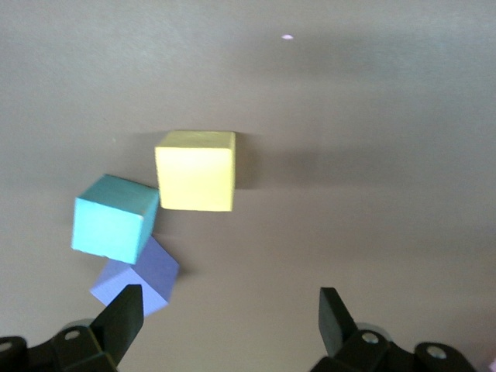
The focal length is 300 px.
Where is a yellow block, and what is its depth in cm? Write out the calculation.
Location: (194, 159)
Opposite edges: (157, 170), (234, 171)
Size in the image = √((234 − 157)² + (171 − 170)²) = 77 px
Actual size ≈ 6.6 cm
Distance = focal length × actual size ÷ size in the image = 300 × 6.6 ÷ 77 = 25.7 cm
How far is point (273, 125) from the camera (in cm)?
30.1
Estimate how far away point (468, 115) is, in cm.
29.7
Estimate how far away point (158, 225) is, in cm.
35.0
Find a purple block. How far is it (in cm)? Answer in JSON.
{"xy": [156, 269], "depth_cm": 33.3}
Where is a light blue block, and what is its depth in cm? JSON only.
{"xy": [116, 211], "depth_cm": 27.6}
